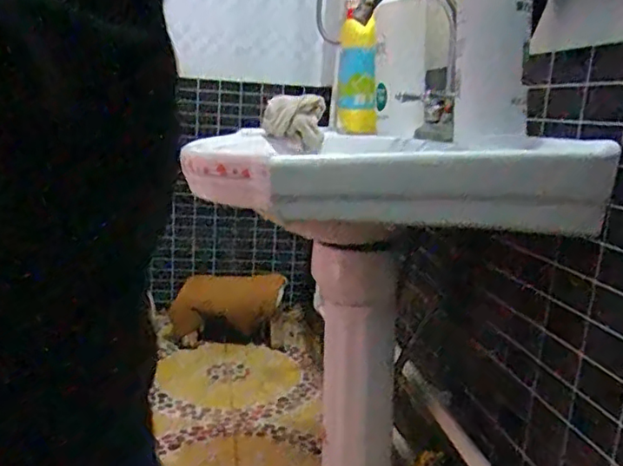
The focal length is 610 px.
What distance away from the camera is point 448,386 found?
2.887 feet

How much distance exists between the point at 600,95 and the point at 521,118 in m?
0.10

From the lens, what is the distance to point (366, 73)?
1.01m

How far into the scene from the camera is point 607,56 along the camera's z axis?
0.64 metres

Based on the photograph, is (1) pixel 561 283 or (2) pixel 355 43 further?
(2) pixel 355 43

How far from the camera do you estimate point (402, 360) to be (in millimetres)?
966

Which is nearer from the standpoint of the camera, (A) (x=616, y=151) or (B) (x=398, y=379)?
(A) (x=616, y=151)

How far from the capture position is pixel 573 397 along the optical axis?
0.66 m

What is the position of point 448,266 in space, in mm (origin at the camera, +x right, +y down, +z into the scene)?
(195, 48, 867)

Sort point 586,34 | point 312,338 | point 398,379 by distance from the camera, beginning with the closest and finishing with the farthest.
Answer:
point 586,34 → point 398,379 → point 312,338

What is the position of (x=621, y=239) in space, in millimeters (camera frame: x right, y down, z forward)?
(298, 7, 592)

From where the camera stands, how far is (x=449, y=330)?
2.916 feet

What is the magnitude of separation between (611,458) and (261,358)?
1.31 meters

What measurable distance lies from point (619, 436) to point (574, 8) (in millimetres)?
455

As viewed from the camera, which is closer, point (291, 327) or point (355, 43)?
point (355, 43)

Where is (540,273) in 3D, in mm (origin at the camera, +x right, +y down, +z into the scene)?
(268, 48, 719)

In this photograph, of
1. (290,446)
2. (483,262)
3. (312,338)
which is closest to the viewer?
(483,262)

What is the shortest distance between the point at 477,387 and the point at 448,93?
1.344ft

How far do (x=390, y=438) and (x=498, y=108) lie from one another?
591mm

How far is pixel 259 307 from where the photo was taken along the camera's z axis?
6.805 ft

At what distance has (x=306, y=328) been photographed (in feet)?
6.64

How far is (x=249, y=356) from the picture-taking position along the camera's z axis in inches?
72.20

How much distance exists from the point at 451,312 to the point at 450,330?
0.03 metres
